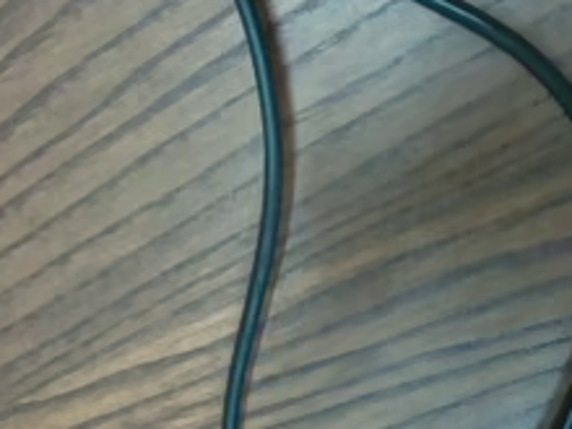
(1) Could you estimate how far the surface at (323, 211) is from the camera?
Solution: Estimated at 20.0 cm.
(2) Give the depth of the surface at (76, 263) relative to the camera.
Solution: Roughly 22.1 cm.
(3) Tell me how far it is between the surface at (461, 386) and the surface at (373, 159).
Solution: Estimated: 5.9 cm.
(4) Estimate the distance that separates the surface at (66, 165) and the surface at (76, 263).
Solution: That's roughly 2.5 cm.
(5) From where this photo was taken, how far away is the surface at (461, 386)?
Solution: The surface at (461, 386) sits about 20.0 cm away.
